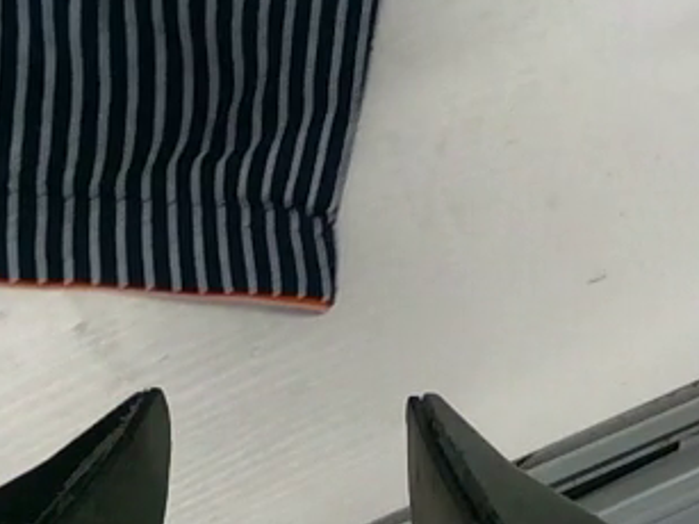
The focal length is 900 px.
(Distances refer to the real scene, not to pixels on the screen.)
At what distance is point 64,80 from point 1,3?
0.022 meters

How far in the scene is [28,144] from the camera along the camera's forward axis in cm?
21.7

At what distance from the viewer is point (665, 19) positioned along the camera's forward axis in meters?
0.255

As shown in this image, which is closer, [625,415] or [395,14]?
[395,14]

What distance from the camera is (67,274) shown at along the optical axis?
0.759 ft

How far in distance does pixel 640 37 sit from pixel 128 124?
143 mm

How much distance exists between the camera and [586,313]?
0.947ft

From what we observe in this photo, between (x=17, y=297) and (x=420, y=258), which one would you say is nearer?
(x=17, y=297)

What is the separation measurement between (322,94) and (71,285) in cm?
8.3

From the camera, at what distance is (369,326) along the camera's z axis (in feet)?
0.877

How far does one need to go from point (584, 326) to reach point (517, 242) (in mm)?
42

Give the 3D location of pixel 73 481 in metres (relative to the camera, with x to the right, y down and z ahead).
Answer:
(-0.032, 0.025, 0.100)

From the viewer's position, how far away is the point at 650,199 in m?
0.278

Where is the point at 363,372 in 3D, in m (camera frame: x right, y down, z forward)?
(0.004, 0.034, 0.273)

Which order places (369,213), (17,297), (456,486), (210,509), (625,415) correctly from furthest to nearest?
1. (625,415)
2. (210,509)
3. (369,213)
4. (17,297)
5. (456,486)

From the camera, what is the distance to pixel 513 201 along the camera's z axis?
0.265 meters

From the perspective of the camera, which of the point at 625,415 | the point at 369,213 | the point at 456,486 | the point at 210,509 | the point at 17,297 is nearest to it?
the point at 456,486

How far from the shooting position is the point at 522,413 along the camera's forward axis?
29.8 centimetres

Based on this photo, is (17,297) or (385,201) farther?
(385,201)

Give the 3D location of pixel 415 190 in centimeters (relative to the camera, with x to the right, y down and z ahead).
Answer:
(1.8, -2.0, 25.4)

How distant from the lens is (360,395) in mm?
276

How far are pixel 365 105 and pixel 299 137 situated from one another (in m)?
0.020

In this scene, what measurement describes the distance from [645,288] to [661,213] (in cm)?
2.6
